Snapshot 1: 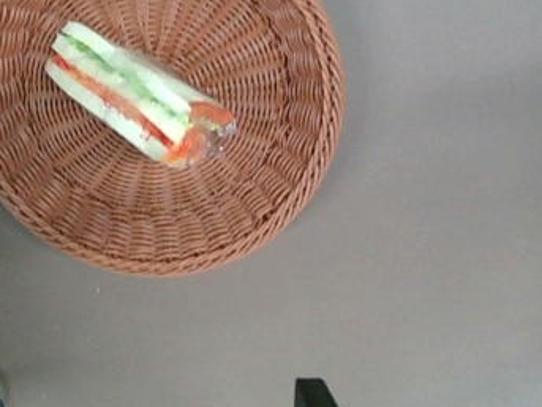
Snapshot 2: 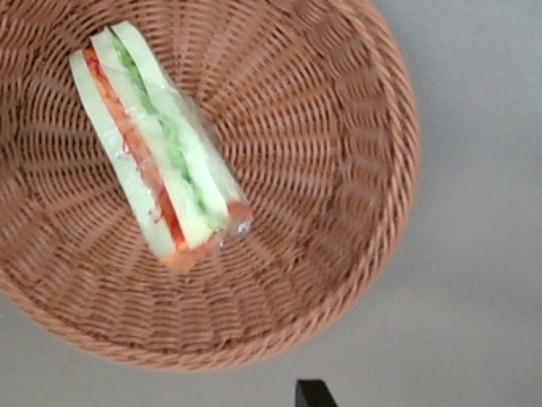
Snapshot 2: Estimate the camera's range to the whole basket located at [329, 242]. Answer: Around 418 mm.
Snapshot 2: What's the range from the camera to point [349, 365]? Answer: The camera is 491 mm from point [349, 365].
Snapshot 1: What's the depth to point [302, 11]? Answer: Point [302, 11] sits about 442 mm away.
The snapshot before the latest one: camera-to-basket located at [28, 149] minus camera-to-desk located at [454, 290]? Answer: Close to -122 mm.
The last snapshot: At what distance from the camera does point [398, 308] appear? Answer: It's roughly 475 mm from the lens.
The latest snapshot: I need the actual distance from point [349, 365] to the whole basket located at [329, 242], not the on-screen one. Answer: It comes to 125 mm.
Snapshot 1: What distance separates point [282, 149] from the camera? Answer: Looks like 516 mm.
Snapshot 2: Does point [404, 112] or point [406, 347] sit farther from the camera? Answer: Point [406, 347] is farther.
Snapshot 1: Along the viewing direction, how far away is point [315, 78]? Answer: Around 474 mm.
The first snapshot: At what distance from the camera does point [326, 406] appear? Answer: About 137 mm from the camera.
